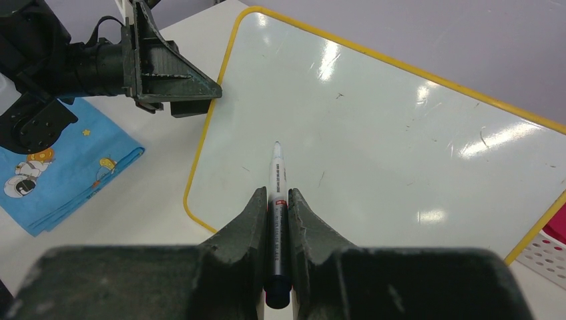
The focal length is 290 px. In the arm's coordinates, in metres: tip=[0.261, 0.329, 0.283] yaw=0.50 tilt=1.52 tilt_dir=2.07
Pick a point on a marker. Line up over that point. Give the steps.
Marker: pixel (277, 193)
Going straight down, the gripper lands at: (278, 193)
Offset right in the picture ~ -0.001 m
Offset up in the picture ~ 0.000 m
Picture right, in the arm's axes = (cos(yaw), sin(yaw)) = (cos(0.50), sin(0.50)) = (0.878, 0.479)
Picture up, in the arm's axes = (-sin(yaw), cos(yaw)) = (-0.479, 0.878)
Move = offset right * picture right + offset up * picture up = -0.001 * (0.878, 0.479) + 0.000 * (-0.479, 0.878) = (-0.001, 0.000) m
New position = tip + move = (0.261, 0.329) + (-0.001, 0.000) = (0.260, 0.329) m
Length of the move = sqrt((-0.001)**2 + 0.000**2) = 0.001 m
Lined up already (within 0.02 m)? 0.001 < 0.02, so yes
